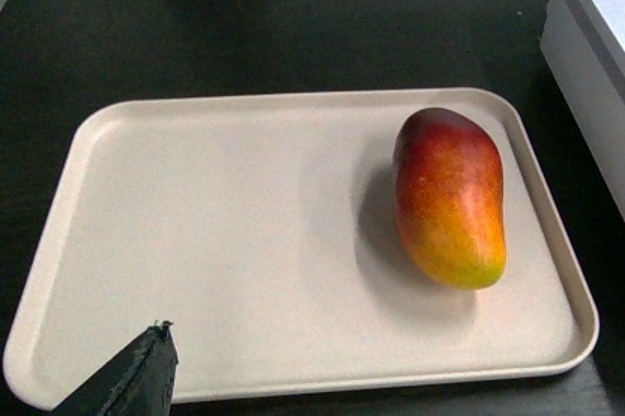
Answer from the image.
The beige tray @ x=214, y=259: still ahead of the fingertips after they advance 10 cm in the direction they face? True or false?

true

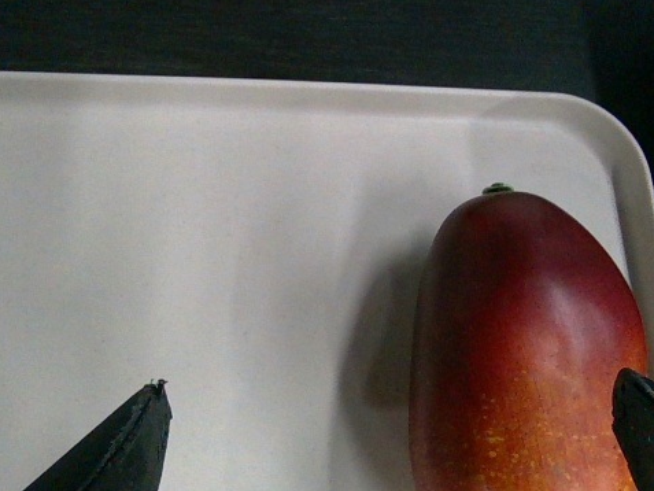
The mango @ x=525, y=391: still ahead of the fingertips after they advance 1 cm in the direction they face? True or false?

true

